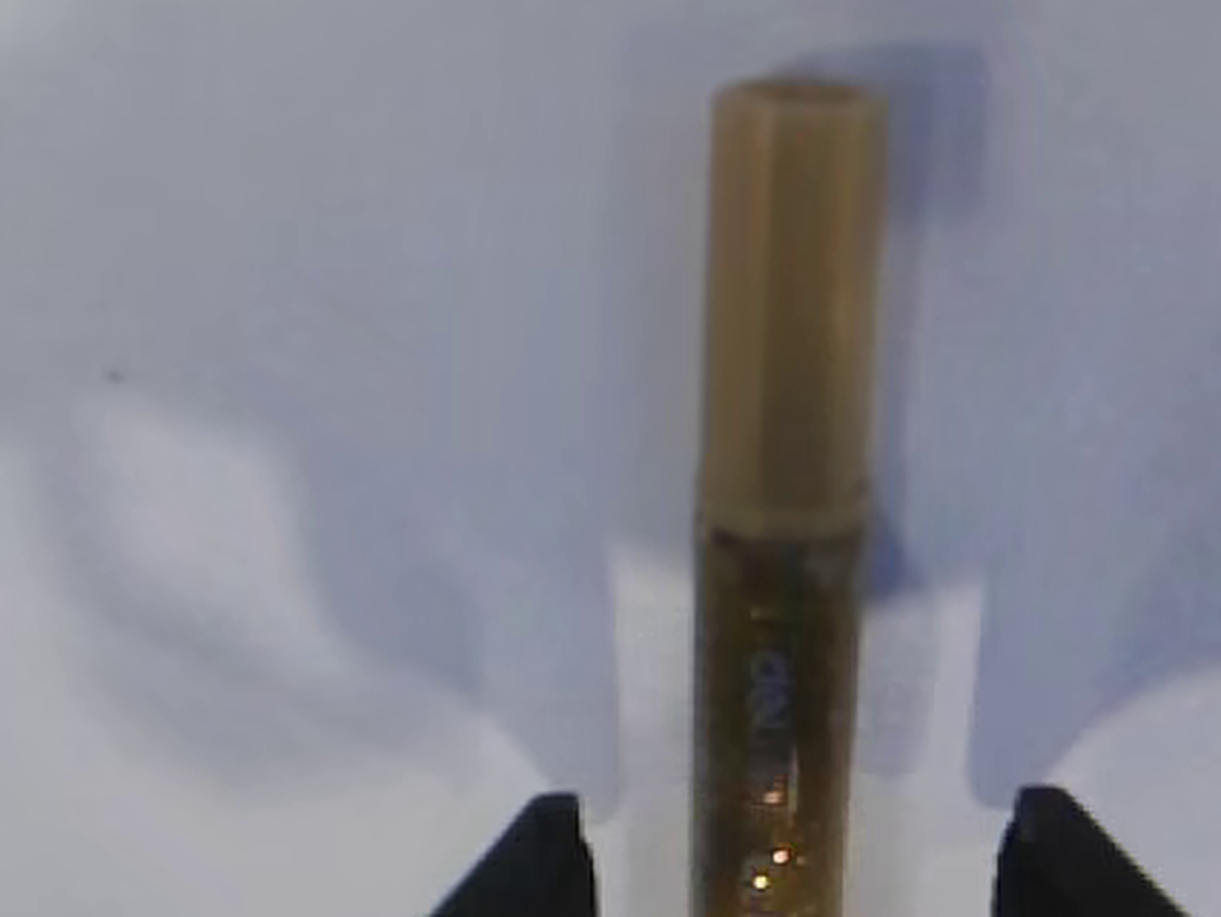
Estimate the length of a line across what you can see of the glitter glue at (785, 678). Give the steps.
Real size: about 1.4 cm
Endpoints: (694, 675), (855, 681)
Apparent size = sqrt((855 - 694)^2 + (681 - 675)^2) = 161 px
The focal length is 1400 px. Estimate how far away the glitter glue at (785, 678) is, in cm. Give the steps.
Distance from the camera = focal length * real size / apparent size = 1400 * 1.4 / 161 = 12.2 cm
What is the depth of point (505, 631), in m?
0.130
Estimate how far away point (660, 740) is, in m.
0.135
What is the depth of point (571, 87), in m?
0.108
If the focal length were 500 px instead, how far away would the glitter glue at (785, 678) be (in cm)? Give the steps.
Distance from the camera = focal length * real size / apparent size = 500 * 1.4 / 161 = 4.3 cm
